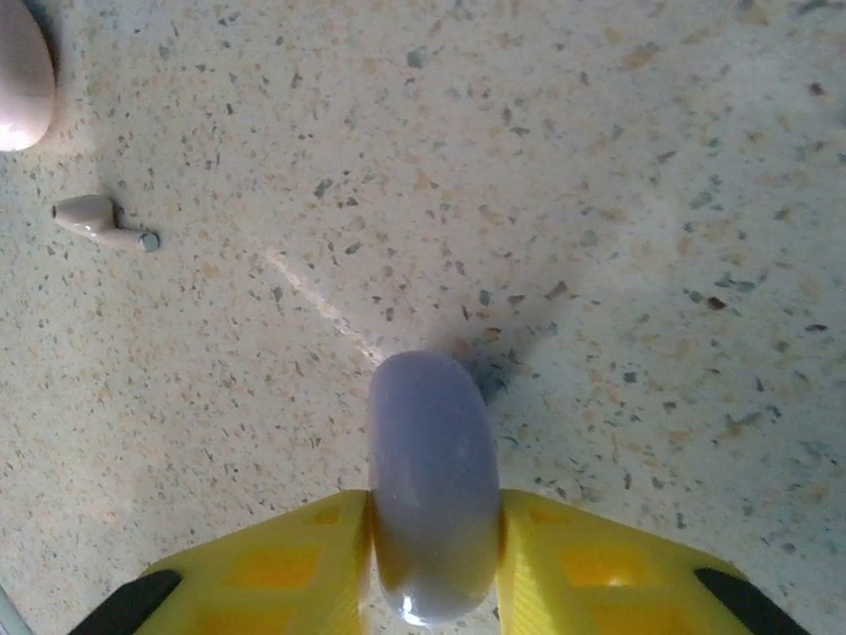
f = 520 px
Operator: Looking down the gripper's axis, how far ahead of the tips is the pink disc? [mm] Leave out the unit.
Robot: 97
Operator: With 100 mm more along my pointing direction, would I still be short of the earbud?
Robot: No.
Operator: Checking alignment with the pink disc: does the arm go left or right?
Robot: left
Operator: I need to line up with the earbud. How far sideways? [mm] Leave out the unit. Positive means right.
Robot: -101
